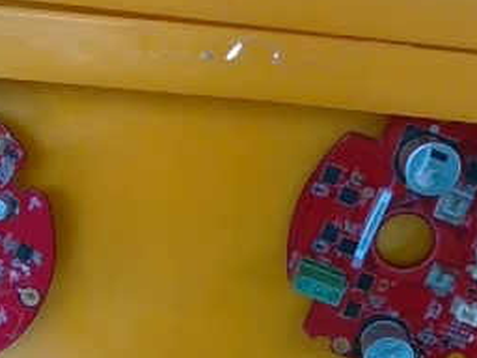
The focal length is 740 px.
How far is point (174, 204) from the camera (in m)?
0.238
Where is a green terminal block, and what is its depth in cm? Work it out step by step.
Pixel: (315, 280)
Edges: (294, 271), (346, 292)
Span in the image = √((346 - 294)² + (292 - 271)²) = 56 px
Physical span ≈ 1.8 cm
Distance = focal length · physical span / span in the image = 740 · 1.8 / 56 = 23.8 cm
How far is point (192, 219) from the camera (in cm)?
24.0
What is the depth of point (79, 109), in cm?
22.5
